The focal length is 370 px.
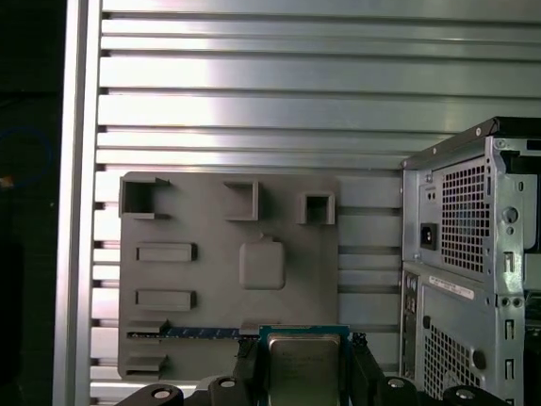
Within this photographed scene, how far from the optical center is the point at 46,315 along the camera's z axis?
1228mm

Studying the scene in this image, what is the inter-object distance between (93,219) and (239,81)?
0.682 ft

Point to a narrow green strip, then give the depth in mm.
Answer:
[203,333], 358 mm

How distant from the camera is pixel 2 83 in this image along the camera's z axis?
1272mm

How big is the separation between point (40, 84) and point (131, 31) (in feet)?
3.596

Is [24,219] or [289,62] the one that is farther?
[24,219]

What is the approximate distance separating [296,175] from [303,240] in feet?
0.216

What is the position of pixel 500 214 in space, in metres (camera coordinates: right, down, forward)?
(0.130, 0.006, 0.206)

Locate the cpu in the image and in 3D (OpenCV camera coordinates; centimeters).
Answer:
(303, 374), at (1.3, 6.9, 14.8)

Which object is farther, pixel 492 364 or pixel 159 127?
pixel 159 127

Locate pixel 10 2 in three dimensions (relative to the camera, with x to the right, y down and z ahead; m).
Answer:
(-0.873, -0.675, 1.284)

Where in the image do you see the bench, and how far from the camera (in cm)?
[264,73], 38.8 cm

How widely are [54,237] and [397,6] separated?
124.6 cm

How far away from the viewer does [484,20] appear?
38.3 centimetres

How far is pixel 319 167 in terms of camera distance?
38.3cm

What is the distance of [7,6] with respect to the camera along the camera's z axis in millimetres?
1283

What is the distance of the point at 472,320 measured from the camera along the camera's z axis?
0.228 meters

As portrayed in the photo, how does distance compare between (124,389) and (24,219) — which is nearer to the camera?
(124,389)

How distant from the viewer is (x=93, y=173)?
39.0 centimetres

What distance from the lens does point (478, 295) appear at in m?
0.221

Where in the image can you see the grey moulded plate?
(216, 303)
